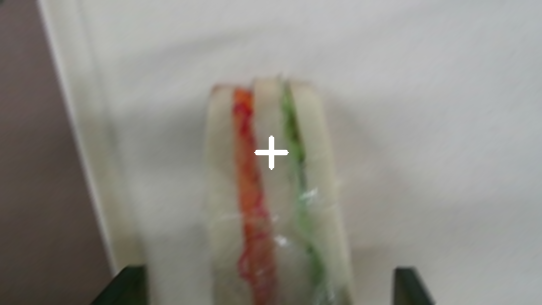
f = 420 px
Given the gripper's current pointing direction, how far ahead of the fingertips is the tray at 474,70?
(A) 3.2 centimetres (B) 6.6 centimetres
(A) 3.2 centimetres

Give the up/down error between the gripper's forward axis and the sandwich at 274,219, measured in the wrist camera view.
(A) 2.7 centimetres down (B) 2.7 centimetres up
(B) 2.7 centimetres up

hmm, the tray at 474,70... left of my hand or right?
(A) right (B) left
(A) right

